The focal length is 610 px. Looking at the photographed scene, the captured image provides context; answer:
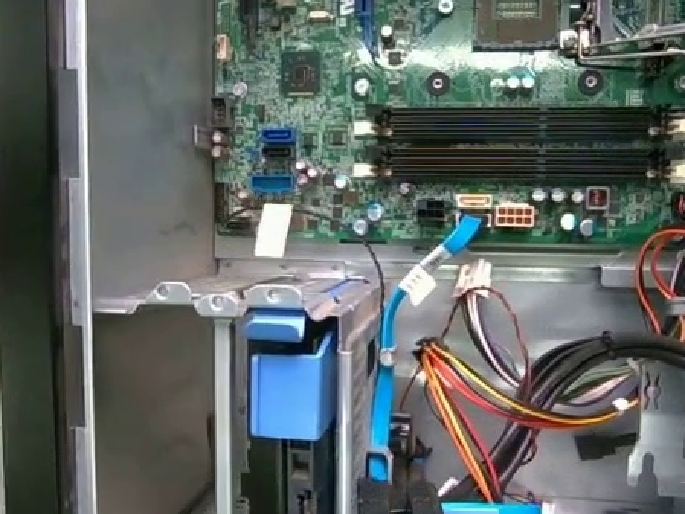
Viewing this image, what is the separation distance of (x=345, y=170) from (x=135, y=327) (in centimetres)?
13.3

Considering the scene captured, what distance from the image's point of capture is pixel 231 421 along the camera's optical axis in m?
0.196

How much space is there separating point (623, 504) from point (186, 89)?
0.320 m

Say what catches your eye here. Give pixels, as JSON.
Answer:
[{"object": "blue cable", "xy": [388, 372]}]

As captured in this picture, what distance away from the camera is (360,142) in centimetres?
32.0

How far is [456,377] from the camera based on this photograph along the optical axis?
0.261 metres

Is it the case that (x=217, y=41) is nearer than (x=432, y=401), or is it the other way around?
(x=432, y=401)

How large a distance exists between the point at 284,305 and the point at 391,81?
0.175 m

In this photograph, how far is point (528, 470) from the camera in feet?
1.079

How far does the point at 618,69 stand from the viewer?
0.296m

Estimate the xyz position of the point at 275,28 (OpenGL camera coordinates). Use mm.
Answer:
(-35, 121, -323)

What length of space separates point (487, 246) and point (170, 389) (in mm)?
177

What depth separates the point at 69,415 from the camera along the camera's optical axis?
0.619ft

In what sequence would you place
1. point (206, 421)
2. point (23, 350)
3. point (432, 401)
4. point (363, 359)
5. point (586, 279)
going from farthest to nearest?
point (206, 421)
point (586, 279)
point (432, 401)
point (363, 359)
point (23, 350)

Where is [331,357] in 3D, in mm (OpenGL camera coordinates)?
(-3, -33, -195)

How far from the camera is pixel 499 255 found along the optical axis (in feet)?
1.046

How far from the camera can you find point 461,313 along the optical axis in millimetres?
322

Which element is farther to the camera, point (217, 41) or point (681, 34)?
point (217, 41)
